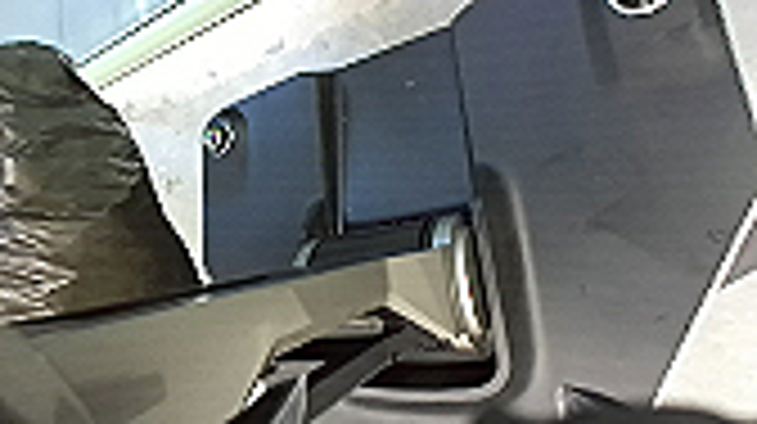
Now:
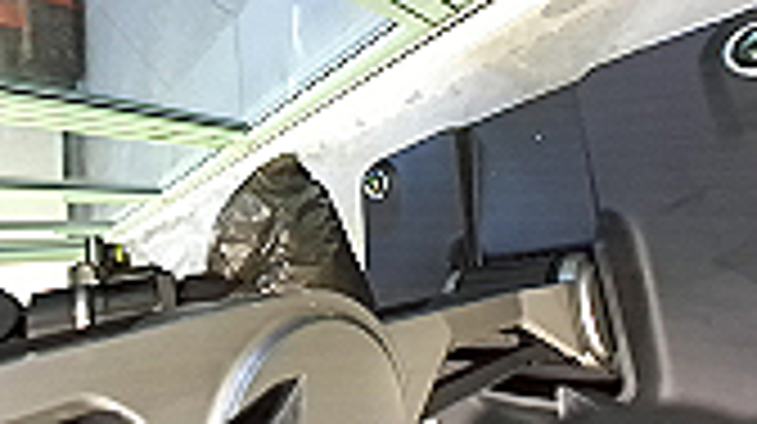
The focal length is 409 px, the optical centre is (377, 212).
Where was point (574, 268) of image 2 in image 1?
[448, 232]
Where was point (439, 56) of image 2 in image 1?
[306, 1]
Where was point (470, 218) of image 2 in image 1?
[333, 179]
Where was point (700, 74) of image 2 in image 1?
[583, 15]
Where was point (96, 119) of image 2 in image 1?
out of view
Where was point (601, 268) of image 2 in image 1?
[479, 231]
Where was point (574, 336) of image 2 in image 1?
[447, 312]
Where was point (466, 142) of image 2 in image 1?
[330, 89]
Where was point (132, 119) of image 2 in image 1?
out of view
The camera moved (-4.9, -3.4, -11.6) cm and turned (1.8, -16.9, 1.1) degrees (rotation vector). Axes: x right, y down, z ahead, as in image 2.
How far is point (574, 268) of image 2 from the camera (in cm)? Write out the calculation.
Match in image 1: (448, 232)
Lens distortion: small
Without the rotation = (448, 232) rotated by (-1.8, 16.9, -1.1) degrees = (584, 245)
Disparity in y = 245 − 268 = -23 px
Pixels from centre = 245 − 212 = 33 px
Depth = (focal length × move down − pixels from centre × move ahead) ÷ disparity = (409 × (-3.4) − 33 × (-11.6)) ÷ (-23) = (-1390.6 − (-382.8)) ÷ (-23) = -1007.8 ÷ (-23) = 43.8 cm
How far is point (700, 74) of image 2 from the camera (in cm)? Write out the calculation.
Match in image 1: (583, 15)
Lens distortion: small
Without the rotation = (583, 15) rotated by (-1.8, 16.9, -1.1) degrees = (756, -18)
Disparity in y = -18 − 74 = -92 px
Pixels from centre = -18 − 212 = -230 px
Depth = (focal length × move down − pixels from centre × move ahead) ÷ disparity = (409 × (-3.4) − (-230) × (-11.6)) ÷ (-92) = (-1390.6 − 2668) ÷ (-92) = -4058.6 ÷ (-92) = 44.1 cm
